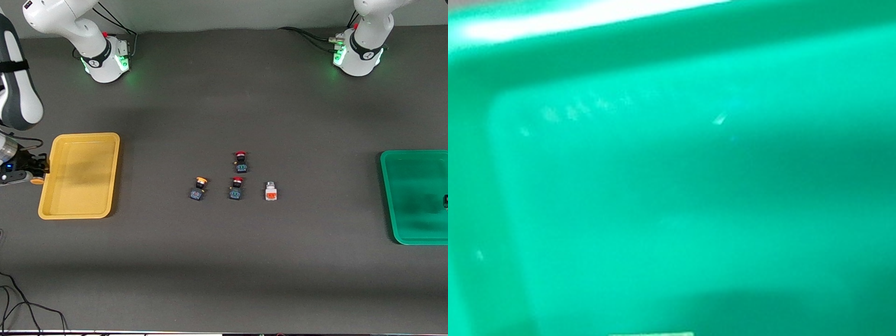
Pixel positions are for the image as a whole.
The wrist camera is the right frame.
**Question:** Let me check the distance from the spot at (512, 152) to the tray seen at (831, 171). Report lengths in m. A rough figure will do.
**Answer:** 0.11

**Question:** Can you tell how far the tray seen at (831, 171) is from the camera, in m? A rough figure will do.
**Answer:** 0.20

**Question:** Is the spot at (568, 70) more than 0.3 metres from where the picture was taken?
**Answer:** No.

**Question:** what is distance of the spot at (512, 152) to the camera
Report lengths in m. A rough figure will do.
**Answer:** 0.21

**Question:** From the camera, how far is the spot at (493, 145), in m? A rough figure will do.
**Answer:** 0.21

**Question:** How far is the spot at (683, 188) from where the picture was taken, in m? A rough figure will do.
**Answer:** 0.20

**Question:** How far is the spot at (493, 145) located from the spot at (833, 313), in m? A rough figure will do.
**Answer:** 0.14

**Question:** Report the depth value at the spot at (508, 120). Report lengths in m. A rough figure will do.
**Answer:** 0.21

